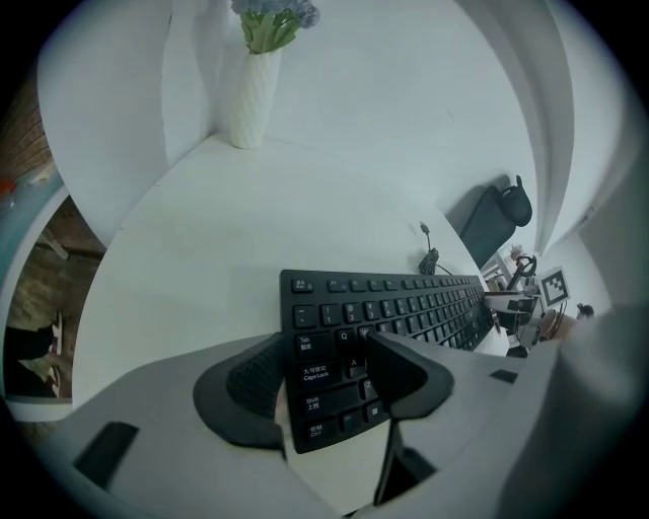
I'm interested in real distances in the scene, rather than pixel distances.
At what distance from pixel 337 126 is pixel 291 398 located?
0.48 metres

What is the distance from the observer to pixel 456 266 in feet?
1.01

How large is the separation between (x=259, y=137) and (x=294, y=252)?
0.27m

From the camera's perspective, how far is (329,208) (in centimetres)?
22.1

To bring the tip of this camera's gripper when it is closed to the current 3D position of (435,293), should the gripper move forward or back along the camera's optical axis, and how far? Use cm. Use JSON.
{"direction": "forward", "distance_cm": 2.8}

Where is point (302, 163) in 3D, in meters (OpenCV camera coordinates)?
(-0.047, -0.190, 0.278)

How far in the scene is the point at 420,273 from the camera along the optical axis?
0.22 m

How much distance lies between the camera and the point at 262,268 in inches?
5.14

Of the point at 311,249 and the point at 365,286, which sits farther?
the point at 311,249

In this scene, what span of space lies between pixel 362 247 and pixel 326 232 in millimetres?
53

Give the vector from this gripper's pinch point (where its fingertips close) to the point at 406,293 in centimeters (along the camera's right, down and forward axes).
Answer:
(6.3, -2.2, 1.5)

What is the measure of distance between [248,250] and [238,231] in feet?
0.09

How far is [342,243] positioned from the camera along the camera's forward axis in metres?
0.19

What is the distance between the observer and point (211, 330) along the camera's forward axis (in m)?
0.09

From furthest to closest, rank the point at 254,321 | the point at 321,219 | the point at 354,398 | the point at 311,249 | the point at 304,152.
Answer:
the point at 304,152, the point at 321,219, the point at 311,249, the point at 254,321, the point at 354,398

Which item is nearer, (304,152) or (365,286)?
(365,286)

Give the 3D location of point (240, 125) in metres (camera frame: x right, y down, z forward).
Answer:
(-0.156, -0.244, 0.206)

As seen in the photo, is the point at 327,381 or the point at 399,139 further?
the point at 399,139

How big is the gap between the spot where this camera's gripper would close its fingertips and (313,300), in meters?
0.03

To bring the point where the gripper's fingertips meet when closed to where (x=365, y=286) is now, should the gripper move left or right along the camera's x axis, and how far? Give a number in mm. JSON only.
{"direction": "right", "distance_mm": 23}

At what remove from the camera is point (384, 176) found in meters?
0.44

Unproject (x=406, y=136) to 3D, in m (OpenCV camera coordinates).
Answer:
(0.226, -0.344, 0.336)

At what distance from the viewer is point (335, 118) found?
0.29 m

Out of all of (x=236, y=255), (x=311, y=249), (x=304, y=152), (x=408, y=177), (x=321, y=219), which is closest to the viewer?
(x=236, y=255)

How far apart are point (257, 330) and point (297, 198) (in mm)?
175

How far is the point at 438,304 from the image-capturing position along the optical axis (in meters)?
0.13

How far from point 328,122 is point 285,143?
0.12m
